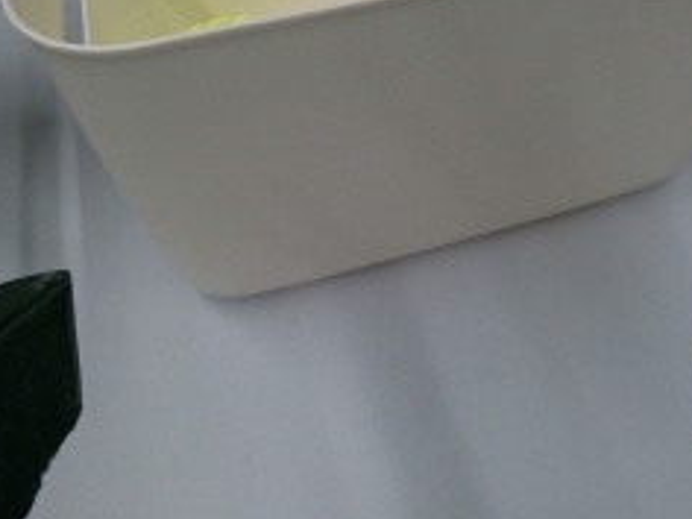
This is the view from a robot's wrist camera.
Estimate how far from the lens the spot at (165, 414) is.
0.254 metres
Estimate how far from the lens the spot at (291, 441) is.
0.247 metres
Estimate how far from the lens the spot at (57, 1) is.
0.204 metres
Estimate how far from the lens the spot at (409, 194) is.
0.236 metres
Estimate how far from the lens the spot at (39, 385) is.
0.075 metres
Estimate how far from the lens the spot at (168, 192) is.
0.202 metres
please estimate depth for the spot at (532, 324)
0.268 metres
